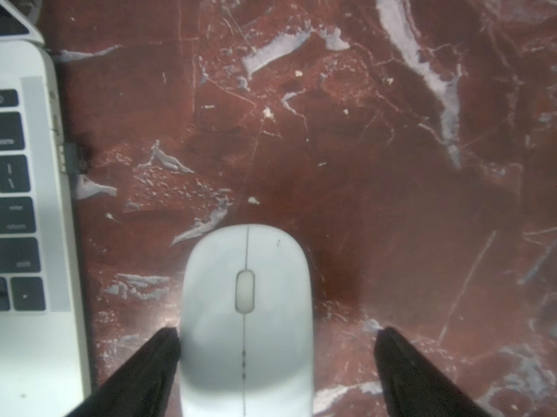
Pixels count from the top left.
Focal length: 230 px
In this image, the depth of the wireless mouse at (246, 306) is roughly 9.5 centimetres.
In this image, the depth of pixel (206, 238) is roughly 10.6 centimetres.
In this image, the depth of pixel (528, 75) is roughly 10.8 centimetres.
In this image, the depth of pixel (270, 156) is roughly 11.5 centimetres.
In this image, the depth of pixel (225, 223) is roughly 11.9 centimetres.
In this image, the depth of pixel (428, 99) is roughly 11.0 centimetres.
